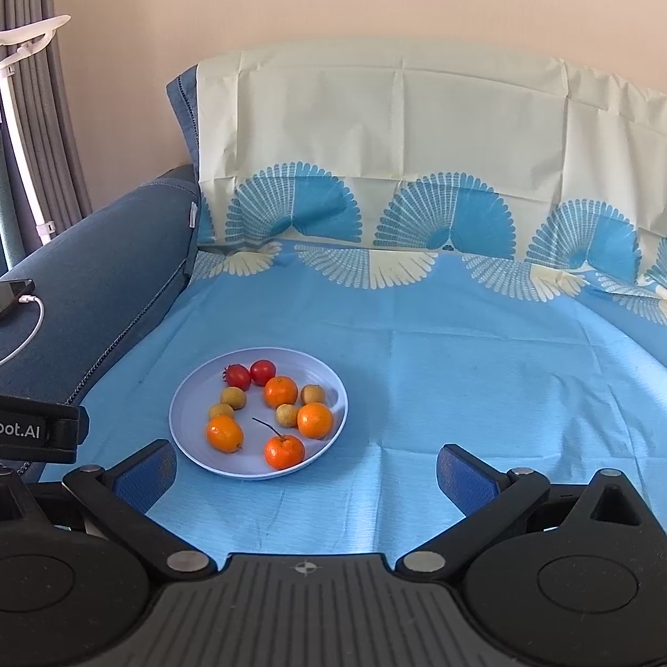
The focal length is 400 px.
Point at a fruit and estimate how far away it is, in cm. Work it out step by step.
Pixel: (280, 392)
Edges: (263, 395), (296, 387)
Apparent size = sqrt((296 - 263)^2 + (395 - 387)^2) = 34 px
Actual size ≈ 3.8 cm
Depth = focal length * actual size / apparent size = 400 * 3.8 / 34 = 44.7 cm
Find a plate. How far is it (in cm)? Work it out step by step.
Pixel: (202, 387)
Edges: (169, 413), (346, 413)
Apparent size = 346 - 169 = 177 px
Actual size ≈ 19.5 cm
Depth = focal length * actual size / apparent size = 400 * 19.5 / 177 = 44.1 cm
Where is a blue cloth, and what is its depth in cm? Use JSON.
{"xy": [569, 387], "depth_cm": 44.4}
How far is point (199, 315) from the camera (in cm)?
60.7
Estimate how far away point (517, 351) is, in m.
0.506
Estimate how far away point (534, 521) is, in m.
0.077
